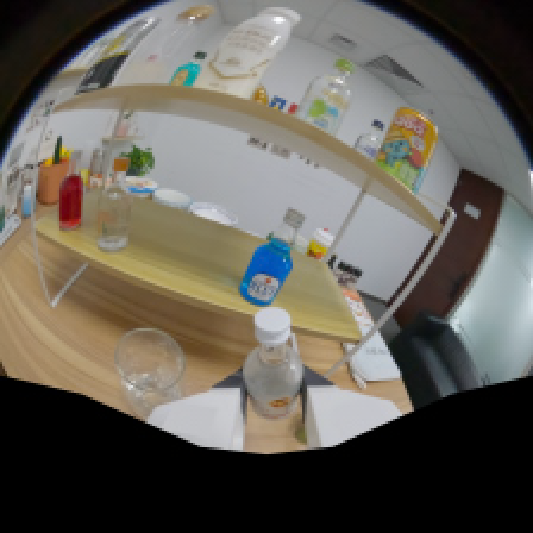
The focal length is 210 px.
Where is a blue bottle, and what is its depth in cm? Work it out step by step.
Location: (270, 262)
Edges: (252, 302), (297, 213)
Size in pixels = sqrt((297 - 252)^2 + (302 - 213)^2) = 100 px
Physical size ≈ 9.7 cm
Depth = focal length * physical size / size in pixels = 210 * 9.7 / 100 = 20.4 cm
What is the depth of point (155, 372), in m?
0.203
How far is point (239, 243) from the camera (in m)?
0.313
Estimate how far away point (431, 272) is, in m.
2.107
